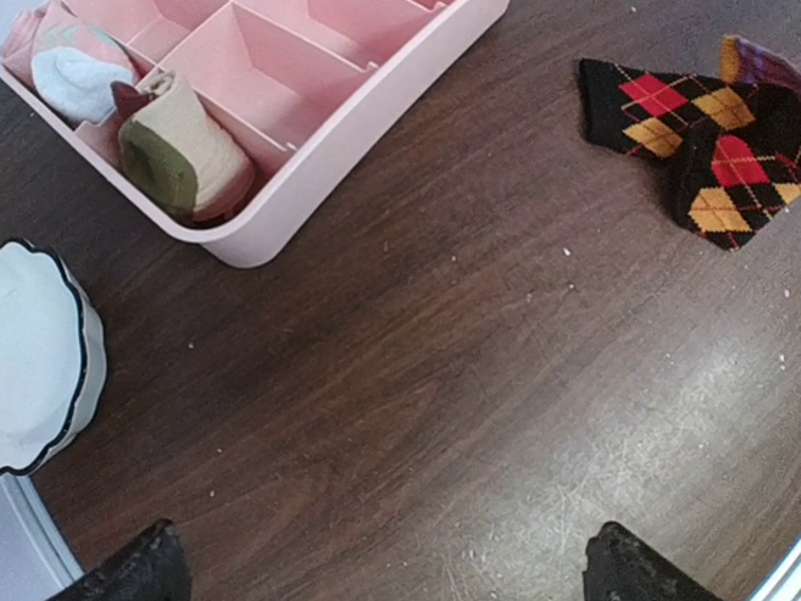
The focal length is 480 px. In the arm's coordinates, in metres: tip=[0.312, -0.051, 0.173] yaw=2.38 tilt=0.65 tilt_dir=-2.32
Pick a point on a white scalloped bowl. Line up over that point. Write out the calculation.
White scalloped bowl: at (3, 357)
Spot straight below the gripper: (388, 470)
Error right in the image ≈ -0.254 m
Error up in the image ≈ 0.052 m
Image right, in the arm's axes = (cos(yaw), sin(yaw)) = (cos(2.38), sin(2.38)) = (-0.724, 0.690)
Image up, in the arm's axes = (-sin(yaw), cos(yaw)) = (-0.690, -0.724)
Move = error right × image right + error up × image up = -0.254 × (-0.724, 0.690) + 0.052 × (-0.690, -0.724) = (0.148, -0.213) m
Target = tip + move = (0.312, -0.051) + (0.148, -0.213) = (0.460, -0.264) m
Length of the move = √(0.148² + (-0.213)²) = 0.259 m
Already lined up (within 0.02 m)? 0.259 ≥ 0.02, so no
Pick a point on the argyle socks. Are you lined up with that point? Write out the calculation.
Argyle socks: at (693, 134)
Spot straight below the gripper: (388, 470)
Error right in the image ≈ 0.211 m
Error up in the image ≈ 0.209 m
Image right, in the arm's axes = (cos(yaw), sin(yaw)) = (cos(2.38), sin(2.38)) = (-0.724, 0.690)
Image up, in the arm's axes = (-sin(yaw), cos(yaw)) = (-0.690, -0.724)
Move = error right × image right + error up × image up = 0.211 × (-0.724, 0.690) + 0.209 × (-0.690, -0.724) = (-0.297, -0.006) m
Target = tip + move = (0.312, -0.051) + (-0.297, -0.006) = (0.015, -0.057) m
Length of the move = √((-0.297)² + (-0.006)²) = 0.297 m
Lined up (within 0.02 m)? 0.297 ≥ 0.02, so no
